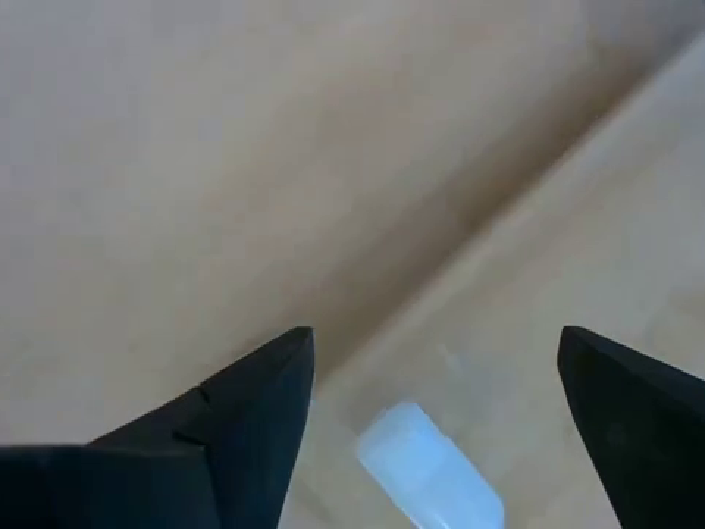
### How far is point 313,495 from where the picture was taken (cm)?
Depth: 20.1 cm.

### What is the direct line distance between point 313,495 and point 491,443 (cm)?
Roughly 8.4 cm in a straight line.

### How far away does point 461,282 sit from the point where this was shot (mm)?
About 207 mm from the camera.

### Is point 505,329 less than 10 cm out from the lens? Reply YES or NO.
NO

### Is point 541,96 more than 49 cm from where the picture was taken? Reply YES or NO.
NO

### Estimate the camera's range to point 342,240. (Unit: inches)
Its depth is about 9.4 in.

